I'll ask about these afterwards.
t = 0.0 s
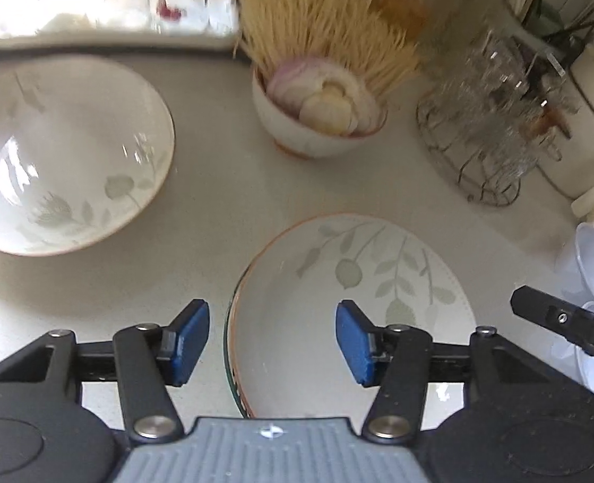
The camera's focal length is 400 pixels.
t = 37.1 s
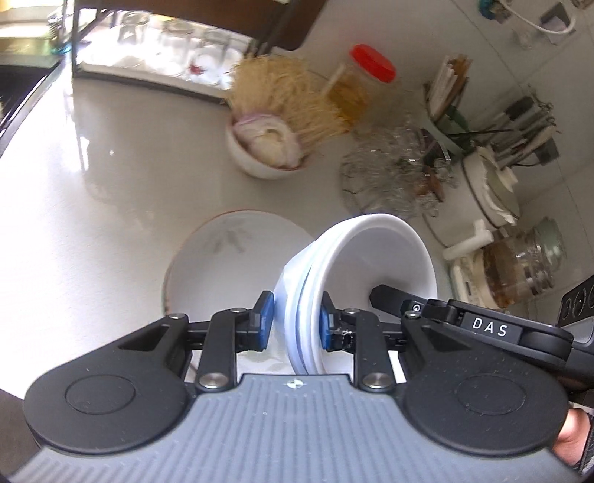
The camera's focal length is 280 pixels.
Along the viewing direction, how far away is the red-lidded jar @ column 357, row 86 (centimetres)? approximately 42.9 cm
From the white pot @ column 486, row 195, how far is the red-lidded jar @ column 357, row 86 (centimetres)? approximately 31.4 cm
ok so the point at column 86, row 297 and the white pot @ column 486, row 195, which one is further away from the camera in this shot the white pot @ column 486, row 195
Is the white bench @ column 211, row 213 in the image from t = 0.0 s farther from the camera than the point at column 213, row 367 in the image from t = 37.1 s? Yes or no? yes
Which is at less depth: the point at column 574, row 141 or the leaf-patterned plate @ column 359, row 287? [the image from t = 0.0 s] the leaf-patterned plate @ column 359, row 287
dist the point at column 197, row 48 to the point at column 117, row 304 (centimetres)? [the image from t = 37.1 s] approximately 37.6 cm
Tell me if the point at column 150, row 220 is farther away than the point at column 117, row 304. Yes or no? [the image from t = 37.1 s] yes
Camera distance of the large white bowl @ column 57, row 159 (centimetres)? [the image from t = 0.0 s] approximately 26.3 cm
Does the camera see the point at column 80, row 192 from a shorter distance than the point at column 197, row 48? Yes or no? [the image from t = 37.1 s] yes
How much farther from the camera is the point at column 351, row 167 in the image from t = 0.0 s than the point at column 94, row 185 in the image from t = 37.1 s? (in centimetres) 11.6 cm
